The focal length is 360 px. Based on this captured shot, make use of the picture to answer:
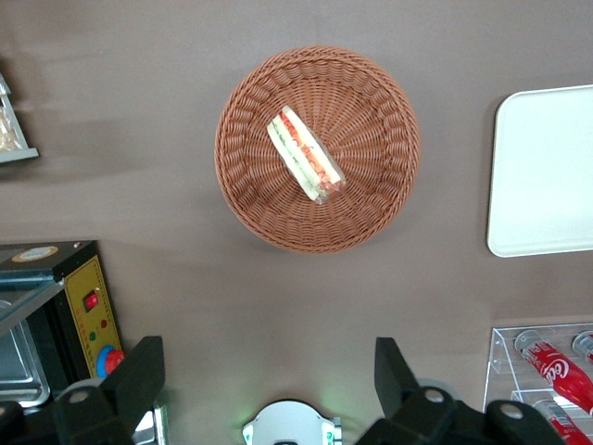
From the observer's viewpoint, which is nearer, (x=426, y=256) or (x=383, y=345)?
(x=383, y=345)

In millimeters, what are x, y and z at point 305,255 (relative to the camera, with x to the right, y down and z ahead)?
(11, 48, 622)

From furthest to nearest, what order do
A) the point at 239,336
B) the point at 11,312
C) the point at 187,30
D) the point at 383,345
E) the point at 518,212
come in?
the point at 239,336, the point at 518,212, the point at 187,30, the point at 11,312, the point at 383,345

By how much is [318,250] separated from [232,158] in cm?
19.1

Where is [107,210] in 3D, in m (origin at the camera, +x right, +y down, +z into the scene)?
(-0.322, -0.028, 0.600)

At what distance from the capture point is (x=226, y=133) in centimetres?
50.6

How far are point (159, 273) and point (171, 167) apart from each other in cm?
19.2

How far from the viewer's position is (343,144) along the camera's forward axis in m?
0.546

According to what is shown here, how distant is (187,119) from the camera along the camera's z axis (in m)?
0.551

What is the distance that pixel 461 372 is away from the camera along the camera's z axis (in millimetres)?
697

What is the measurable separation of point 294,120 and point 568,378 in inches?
22.14

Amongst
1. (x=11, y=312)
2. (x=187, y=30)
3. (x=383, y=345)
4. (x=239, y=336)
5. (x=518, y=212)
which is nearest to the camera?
(x=383, y=345)

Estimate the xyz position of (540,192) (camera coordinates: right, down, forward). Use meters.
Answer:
(0.393, -0.057, 0.581)

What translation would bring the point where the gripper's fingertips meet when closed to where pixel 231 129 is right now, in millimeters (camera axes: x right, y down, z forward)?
(-84, -192, 346)

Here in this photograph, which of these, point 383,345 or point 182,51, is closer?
point 383,345

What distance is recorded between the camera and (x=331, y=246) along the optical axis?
0.561 m

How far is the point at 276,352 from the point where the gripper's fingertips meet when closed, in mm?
558

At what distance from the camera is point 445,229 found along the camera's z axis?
1.981ft

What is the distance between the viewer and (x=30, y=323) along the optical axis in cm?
51.9

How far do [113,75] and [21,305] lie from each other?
1.127 feet

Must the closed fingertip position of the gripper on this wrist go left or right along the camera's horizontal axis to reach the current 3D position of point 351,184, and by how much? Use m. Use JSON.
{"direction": "right", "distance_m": 0.095}

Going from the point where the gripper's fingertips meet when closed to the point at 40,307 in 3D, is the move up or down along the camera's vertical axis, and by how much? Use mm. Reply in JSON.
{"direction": "down", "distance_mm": 61}

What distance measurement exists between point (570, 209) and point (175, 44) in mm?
675

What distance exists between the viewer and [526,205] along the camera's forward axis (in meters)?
0.588

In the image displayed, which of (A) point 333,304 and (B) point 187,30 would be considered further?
(A) point 333,304

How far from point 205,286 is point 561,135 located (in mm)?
631

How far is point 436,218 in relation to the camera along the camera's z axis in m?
0.598
